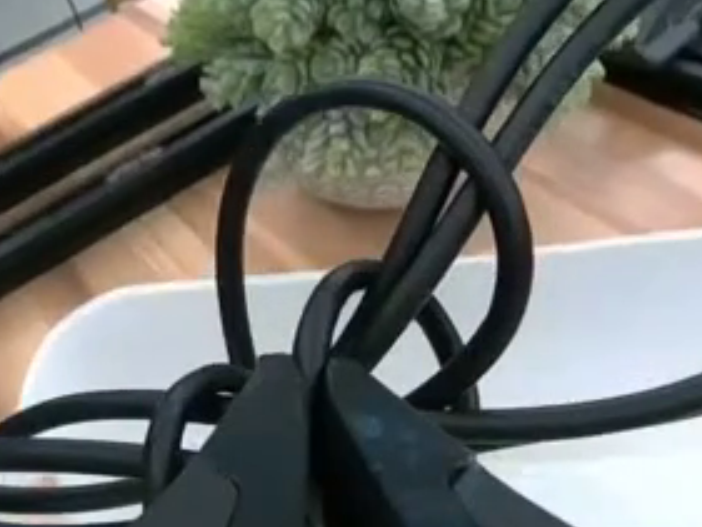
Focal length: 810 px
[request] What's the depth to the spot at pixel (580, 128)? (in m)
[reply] 0.338 m.
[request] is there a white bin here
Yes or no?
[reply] Yes.
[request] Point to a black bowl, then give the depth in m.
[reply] Black bowl not visible.
